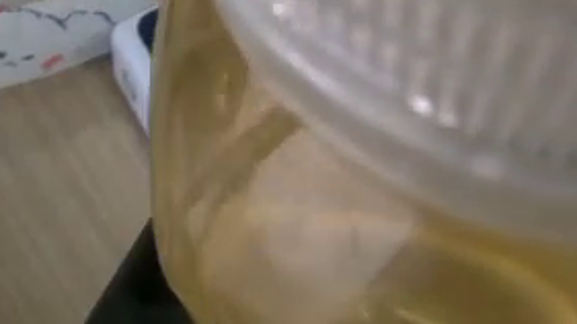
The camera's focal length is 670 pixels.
> What's the z-distance of the point at (50, 54) from the camera? A rough figure will do.
396mm from the camera.
> What's the z-distance of the point at (7, 144) from the camera? A rough figure will do.
415mm from the camera.
> What's the z-distance of the point at (103, 183) from the camera? A rough figure will do.
411mm from the camera.
> What's the z-distance of the point at (52, 160) from the camera? A rough figure will do.
414mm from the camera.
> What's the z-distance of the point at (107, 253) from the camera? A rough figure will do.
394mm from the camera.
> Please give distance of the point at (7, 144) from the point at (107, 253). A rough figure will do.
Somewhere around 90mm.
